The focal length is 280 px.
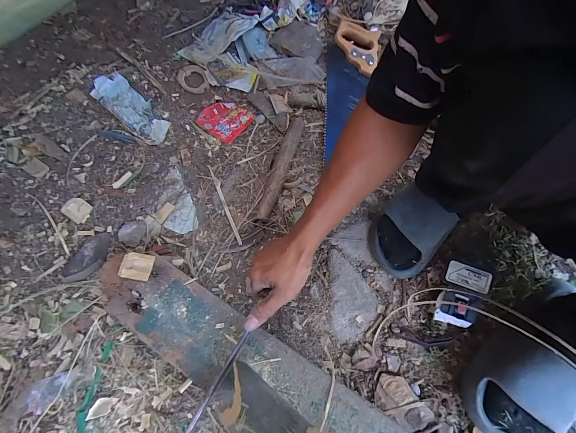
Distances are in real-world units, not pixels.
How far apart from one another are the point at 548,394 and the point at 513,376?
0.042 m

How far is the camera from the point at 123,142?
607mm

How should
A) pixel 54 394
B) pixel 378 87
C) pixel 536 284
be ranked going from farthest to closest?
pixel 536 284
pixel 54 394
pixel 378 87

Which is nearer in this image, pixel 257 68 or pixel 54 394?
pixel 54 394

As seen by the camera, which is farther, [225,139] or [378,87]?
[225,139]

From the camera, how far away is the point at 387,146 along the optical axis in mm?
334

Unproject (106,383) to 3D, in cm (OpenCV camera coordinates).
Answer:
(-28.0, 25.7, 43.7)

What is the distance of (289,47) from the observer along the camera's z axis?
734mm

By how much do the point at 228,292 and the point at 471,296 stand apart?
0.411 metres

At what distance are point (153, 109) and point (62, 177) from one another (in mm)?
230

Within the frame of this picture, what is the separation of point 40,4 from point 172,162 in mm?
295

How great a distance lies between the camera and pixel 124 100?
0.629 metres

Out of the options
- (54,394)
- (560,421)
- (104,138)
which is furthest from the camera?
(104,138)

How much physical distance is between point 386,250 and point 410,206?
0.287 feet

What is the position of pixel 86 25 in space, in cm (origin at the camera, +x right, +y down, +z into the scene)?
(-50.6, -47.7, 70.9)

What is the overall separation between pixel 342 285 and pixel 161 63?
64.9 cm

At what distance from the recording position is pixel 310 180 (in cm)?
59.4

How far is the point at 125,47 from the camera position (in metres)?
0.683

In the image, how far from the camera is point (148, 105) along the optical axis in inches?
25.18

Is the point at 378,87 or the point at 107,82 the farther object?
the point at 107,82

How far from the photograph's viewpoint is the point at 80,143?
59.9 centimetres

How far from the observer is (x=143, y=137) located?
613mm

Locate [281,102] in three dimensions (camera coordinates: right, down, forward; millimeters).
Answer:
(-15, -269, 667)
